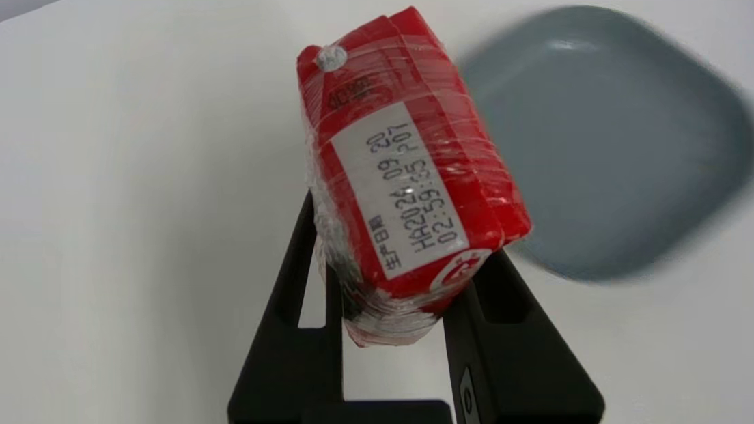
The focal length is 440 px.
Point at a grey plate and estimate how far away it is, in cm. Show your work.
Pixel: (619, 125)
Edges: (578, 6), (658, 257)
Apparent size = sqrt((658 - 578)^2 + (257 - 6)^2) = 263 px
Actual size: about 14.0 cm
Depth = focal length * actual size / apparent size = 440 * 14.0 / 263 = 23.4 cm
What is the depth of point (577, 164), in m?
0.228
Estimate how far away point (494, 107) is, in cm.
24.5
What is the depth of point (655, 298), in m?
0.201
